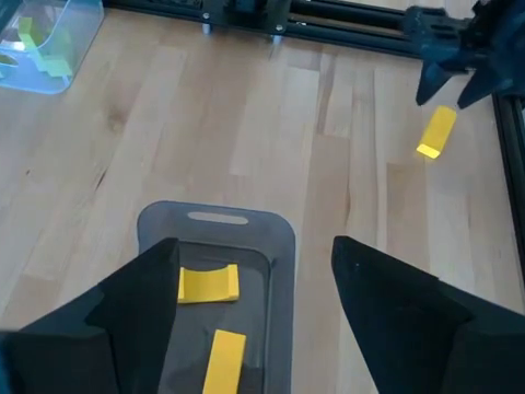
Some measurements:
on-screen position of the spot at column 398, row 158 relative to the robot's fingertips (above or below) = above
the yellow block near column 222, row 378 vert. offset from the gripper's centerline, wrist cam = 20.9 cm down
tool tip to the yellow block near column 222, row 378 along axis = 14.4 cm
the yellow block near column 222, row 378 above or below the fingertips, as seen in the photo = below
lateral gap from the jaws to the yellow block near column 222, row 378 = 1.7 cm left
